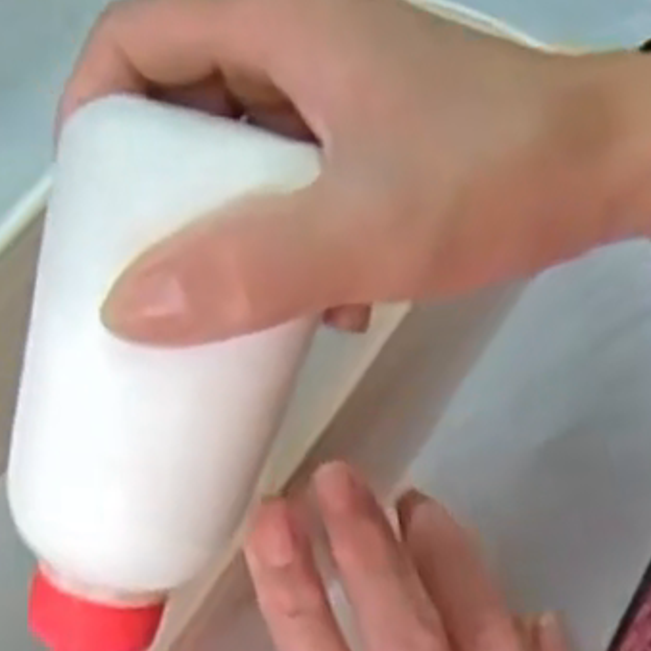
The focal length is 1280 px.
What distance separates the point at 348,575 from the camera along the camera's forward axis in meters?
0.324

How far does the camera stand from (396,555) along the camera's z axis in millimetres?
326

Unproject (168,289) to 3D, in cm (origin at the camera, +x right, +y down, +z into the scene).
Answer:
(-3.0, -0.7, 24.5)

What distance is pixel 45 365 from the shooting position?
26.8cm

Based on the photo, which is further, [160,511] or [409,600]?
[409,600]

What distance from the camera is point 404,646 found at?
0.311 metres

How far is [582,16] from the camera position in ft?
1.874

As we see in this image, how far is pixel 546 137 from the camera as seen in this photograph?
10.18 inches

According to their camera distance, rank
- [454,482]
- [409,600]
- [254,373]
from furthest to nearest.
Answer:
[454,482] > [409,600] > [254,373]

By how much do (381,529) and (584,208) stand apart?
108 mm

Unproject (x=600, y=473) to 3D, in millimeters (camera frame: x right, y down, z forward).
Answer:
(93, 49, 441)

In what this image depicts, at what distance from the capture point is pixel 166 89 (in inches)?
11.35

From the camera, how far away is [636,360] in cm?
43.6

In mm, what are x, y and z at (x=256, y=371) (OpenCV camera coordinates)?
(-14, 9, 265)

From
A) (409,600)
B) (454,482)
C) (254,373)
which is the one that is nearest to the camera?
(254,373)

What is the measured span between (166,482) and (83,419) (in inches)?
0.86

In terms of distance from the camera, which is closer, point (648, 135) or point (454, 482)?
point (648, 135)

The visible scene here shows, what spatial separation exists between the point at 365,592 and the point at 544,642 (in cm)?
7.5

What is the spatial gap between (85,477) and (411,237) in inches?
3.40

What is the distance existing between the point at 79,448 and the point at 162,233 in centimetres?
5.1

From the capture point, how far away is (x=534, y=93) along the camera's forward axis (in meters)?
0.266

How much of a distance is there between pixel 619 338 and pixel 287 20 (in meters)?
0.212
